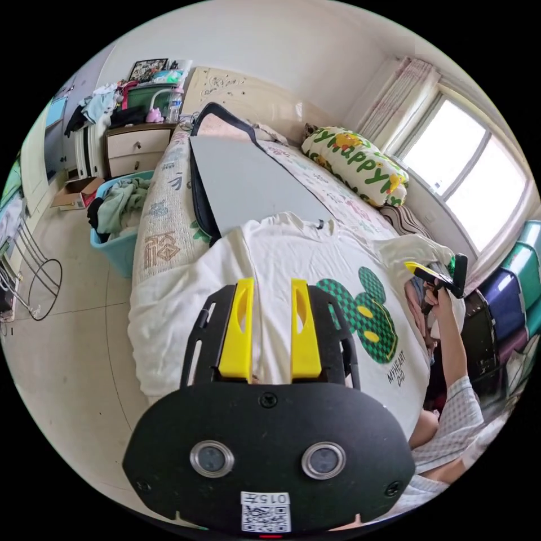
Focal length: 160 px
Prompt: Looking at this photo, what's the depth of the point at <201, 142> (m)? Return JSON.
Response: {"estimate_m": 0.595}

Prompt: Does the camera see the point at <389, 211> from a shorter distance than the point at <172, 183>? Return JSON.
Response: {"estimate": false}

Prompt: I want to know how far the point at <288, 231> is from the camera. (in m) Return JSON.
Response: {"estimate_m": 0.351}

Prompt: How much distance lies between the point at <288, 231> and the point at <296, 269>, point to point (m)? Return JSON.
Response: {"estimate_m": 0.101}

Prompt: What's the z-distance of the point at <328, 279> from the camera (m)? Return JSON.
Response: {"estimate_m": 0.323}

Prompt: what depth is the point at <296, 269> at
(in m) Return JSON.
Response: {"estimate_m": 0.301}

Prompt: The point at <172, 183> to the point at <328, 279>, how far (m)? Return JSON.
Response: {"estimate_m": 0.492}

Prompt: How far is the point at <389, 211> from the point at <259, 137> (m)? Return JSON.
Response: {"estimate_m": 1.281}

